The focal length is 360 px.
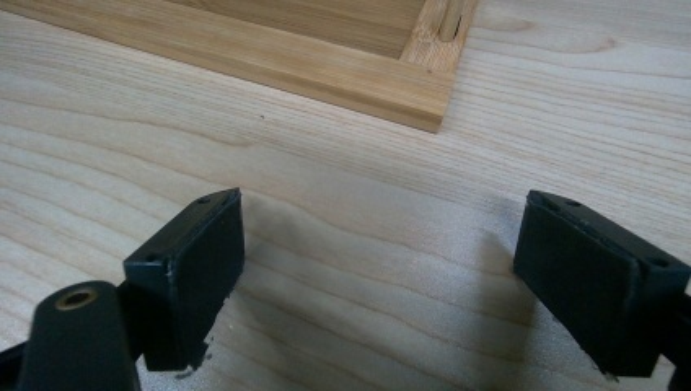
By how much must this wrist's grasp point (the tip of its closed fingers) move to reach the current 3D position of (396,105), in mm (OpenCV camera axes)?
(9, -37, 7)

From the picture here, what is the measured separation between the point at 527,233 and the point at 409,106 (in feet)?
0.18

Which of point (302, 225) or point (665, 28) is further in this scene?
point (665, 28)

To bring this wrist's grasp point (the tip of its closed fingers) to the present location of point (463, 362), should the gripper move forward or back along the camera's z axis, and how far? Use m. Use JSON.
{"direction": "back", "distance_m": 0.023}

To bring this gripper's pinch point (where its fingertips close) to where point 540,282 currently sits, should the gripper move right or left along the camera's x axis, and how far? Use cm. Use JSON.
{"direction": "right", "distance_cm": 3.7}

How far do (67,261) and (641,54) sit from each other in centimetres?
21.8

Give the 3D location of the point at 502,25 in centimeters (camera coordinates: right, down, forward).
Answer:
(6.7, -7.3, 15.0)

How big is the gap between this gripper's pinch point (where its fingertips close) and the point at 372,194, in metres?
0.007

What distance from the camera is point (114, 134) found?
0.407ft

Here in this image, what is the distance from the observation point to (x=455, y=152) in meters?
0.12

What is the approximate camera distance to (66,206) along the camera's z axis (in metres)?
0.11

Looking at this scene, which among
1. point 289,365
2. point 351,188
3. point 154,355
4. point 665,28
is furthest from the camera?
point 665,28

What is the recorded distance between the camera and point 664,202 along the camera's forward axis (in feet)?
0.36

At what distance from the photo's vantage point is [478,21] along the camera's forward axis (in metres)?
0.15

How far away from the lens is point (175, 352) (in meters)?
0.06

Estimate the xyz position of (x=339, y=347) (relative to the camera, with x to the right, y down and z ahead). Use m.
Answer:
(-0.001, 0.040, 0.091)

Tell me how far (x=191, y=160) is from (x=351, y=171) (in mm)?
54

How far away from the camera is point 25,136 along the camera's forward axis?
0.406 feet

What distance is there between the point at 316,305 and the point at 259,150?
55 mm

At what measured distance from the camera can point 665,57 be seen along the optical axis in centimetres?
14.1

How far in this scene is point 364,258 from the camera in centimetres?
10.3

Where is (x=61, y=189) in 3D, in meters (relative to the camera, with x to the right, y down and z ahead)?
(-0.092, -0.002, 0.114)

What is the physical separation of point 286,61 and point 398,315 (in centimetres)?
9.3

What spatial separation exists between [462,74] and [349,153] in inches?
2.26

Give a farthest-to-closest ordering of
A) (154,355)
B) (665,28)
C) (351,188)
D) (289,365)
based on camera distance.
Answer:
1. (665,28)
2. (351,188)
3. (289,365)
4. (154,355)

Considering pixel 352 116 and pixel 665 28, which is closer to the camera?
pixel 352 116

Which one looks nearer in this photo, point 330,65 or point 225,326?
point 225,326
